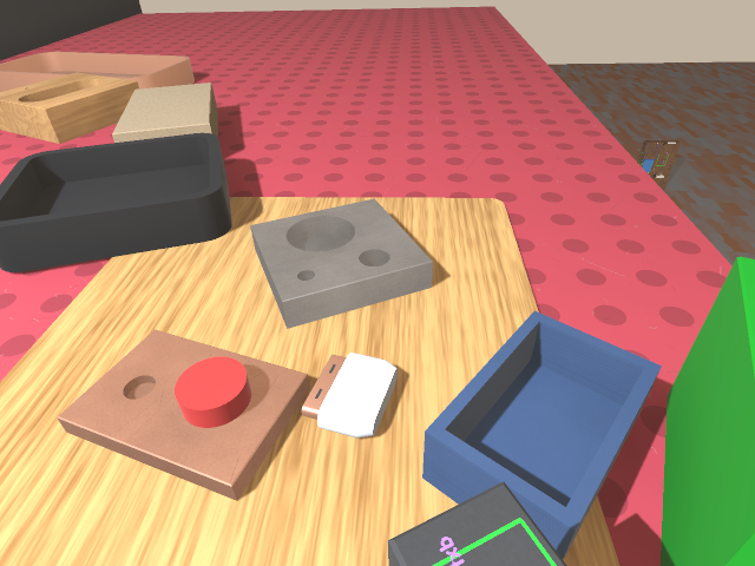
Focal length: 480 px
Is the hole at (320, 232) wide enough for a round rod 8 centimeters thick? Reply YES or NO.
NO.
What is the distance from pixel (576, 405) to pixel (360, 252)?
13 centimeters.
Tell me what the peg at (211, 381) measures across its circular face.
3 centimeters.
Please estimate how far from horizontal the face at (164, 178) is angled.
0°.
